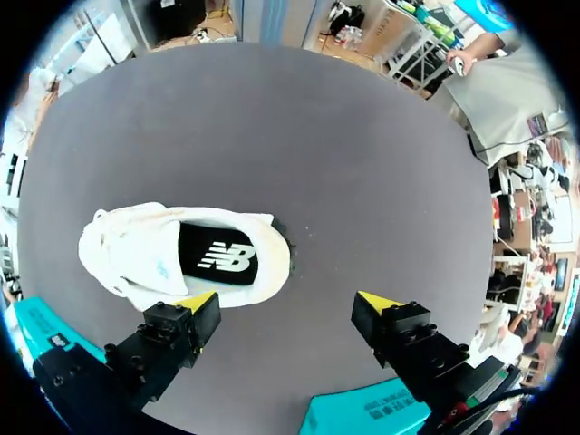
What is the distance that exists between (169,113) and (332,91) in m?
0.270

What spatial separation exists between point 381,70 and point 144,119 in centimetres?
202.0

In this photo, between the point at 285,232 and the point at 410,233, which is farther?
the point at 410,233

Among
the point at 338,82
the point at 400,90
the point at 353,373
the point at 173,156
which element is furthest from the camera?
the point at 400,90

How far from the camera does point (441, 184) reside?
0.978 ft

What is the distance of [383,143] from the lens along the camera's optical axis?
27.6 cm

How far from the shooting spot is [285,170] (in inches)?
9.63

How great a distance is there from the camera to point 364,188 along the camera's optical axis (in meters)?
0.262

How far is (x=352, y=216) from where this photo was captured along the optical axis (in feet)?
0.840

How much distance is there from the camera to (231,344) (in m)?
0.217

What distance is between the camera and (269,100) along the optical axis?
0.247 m

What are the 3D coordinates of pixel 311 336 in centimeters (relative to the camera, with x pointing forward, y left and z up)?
(23.5, -3.3, -16.2)

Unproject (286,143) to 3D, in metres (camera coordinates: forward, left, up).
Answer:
(0.247, 0.002, 0.107)

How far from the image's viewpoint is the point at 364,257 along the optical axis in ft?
0.838

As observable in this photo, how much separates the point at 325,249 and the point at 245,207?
116mm

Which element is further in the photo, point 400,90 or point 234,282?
point 400,90

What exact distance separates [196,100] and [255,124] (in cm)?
11.1

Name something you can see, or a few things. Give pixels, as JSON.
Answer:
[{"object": "shoe", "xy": [146, 263]}]
